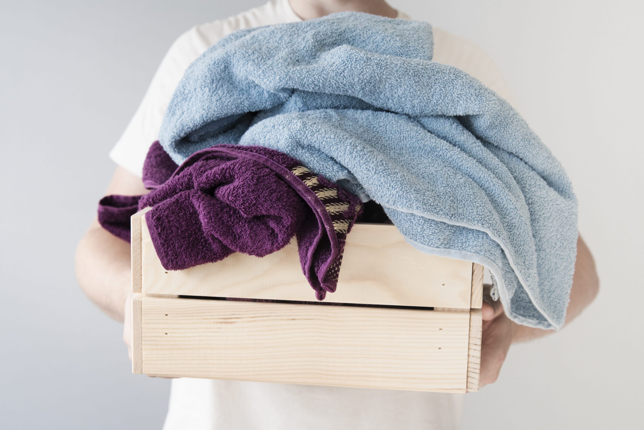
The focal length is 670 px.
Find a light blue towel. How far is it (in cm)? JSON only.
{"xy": [395, 144], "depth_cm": 68.8}
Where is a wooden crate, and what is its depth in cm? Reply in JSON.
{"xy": [312, 331], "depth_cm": 71.8}
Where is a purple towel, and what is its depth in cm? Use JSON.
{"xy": [237, 210], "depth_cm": 64.7}
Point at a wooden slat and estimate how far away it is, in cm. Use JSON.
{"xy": [357, 277], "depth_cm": 70.2}
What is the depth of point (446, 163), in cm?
68.1
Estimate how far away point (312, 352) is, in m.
0.723
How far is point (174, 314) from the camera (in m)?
0.721
